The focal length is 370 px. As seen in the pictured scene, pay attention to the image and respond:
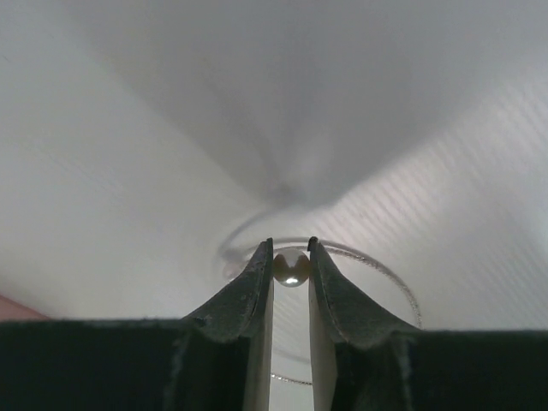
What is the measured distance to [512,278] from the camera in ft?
0.494

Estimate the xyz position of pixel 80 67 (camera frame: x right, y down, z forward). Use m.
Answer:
(-0.075, -0.053, 0.146)

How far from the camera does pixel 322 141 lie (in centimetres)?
13.7

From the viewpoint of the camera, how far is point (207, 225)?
0.587ft

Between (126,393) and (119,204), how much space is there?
16.9cm

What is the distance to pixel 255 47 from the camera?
12.4cm

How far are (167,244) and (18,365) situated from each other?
0.166m

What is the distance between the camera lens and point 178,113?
0.481 feet

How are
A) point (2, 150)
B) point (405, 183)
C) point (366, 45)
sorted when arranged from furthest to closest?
point (2, 150) > point (405, 183) > point (366, 45)

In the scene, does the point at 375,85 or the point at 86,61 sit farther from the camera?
the point at 86,61

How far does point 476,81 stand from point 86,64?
0.459 feet

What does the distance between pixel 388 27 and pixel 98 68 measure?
0.354 feet

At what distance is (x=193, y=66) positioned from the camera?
0.134 meters

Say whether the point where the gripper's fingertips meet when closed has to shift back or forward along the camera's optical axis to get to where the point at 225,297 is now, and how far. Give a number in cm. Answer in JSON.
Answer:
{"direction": "back", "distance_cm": 5.9}

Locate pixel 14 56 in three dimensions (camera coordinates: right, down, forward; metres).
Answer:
(-0.103, -0.059, 0.152)

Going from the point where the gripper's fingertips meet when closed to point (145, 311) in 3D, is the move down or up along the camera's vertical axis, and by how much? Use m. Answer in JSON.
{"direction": "down", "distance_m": 0.050}

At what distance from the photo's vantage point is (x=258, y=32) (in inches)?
4.76

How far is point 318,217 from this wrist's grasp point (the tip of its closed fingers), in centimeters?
1.9

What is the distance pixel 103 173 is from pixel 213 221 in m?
0.056

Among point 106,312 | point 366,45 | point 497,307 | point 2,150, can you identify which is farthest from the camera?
point 106,312

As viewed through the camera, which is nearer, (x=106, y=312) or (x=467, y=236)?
(x=467, y=236)

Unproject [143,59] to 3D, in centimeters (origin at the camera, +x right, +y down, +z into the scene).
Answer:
(-4.8, -5.3, 13.8)

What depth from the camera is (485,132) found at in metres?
0.119

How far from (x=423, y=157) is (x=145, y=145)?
4.43 inches

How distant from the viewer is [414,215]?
5.72 inches

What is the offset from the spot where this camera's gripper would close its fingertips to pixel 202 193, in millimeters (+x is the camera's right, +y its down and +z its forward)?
(-40, -23, 18)

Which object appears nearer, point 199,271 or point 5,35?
point 5,35
